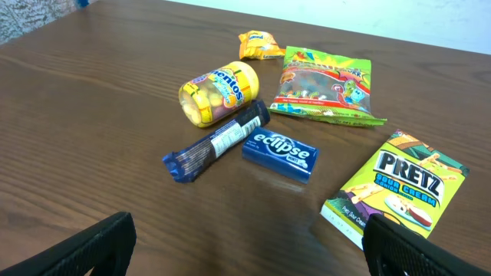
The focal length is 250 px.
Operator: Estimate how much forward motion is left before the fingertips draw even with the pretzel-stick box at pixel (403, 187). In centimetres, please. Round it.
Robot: Around 12 cm forward.
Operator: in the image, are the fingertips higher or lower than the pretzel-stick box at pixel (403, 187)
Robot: In the image, the fingertips appear lower than the pretzel-stick box at pixel (403, 187).
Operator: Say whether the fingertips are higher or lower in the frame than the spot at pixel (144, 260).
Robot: In the frame, the fingertips appear higher than the spot at pixel (144, 260).
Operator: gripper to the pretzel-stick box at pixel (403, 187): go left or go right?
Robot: Right, judging by the image.
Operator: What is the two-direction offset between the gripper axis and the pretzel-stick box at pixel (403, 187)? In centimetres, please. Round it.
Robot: Go 14 cm right and 7 cm down.
